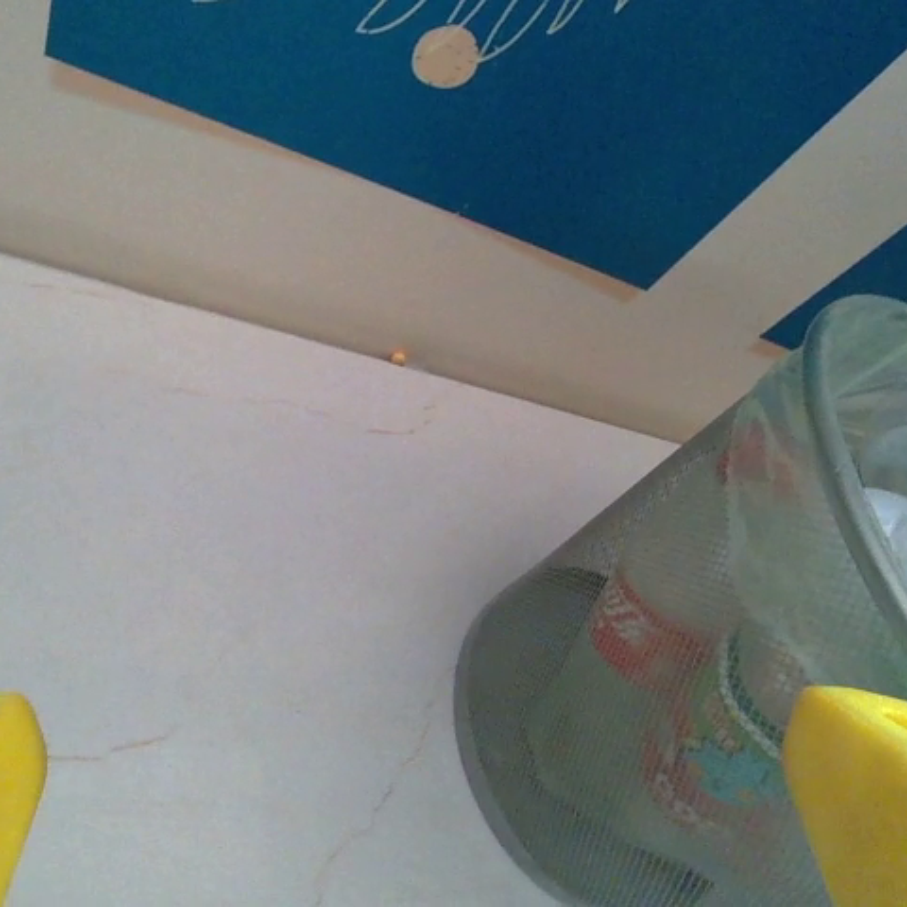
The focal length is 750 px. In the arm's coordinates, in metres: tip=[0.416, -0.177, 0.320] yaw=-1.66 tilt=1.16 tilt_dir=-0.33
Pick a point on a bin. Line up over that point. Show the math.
Bin: at (632, 679)
Going straight down, the gripper lands: below the image
Error right in the image ≈ 0.194 m
Error up in the image ≈ 0.089 m
Image right, in the arm's axes = (cos(yaw), sin(yaw)) = (cos(-1.66), sin(-1.66)) = (-0.089, -0.996)
Image up, in the arm's axes = (-sin(yaw), cos(yaw)) = (0.996, -0.089)
Move = error right · image right + error up · image up = 0.194 · (-0.089, -0.996) + 0.089 · (0.996, -0.089) = (0.071, -0.201) m
New position = tip + move = (0.416, -0.177) + (0.071, -0.201) = (0.487, -0.378) m
Length of the move = √(0.071² + (-0.201)²) = 0.213 m
Lined up already (within 0.02 m)? 0.213 ≥ 0.02, so no
